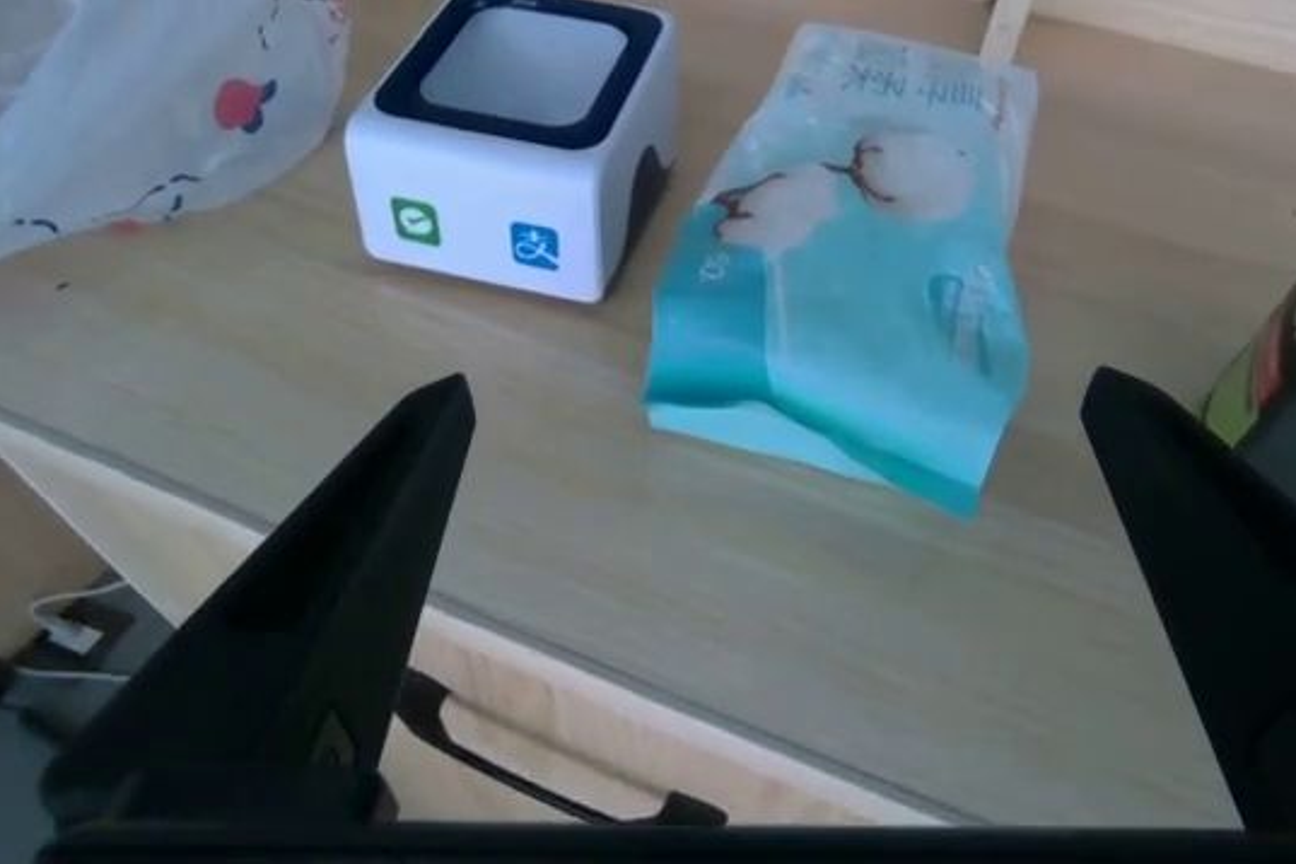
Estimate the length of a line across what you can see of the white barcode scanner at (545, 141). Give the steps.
Actual size ≈ 11.9 cm
Edge pixels: (362, 104), (670, 167)
Apparent size = √((670 - 362)² + (167 - 104)²) = 314 px
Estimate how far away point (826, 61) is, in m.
0.309
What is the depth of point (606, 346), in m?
0.292
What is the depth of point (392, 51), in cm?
41.3
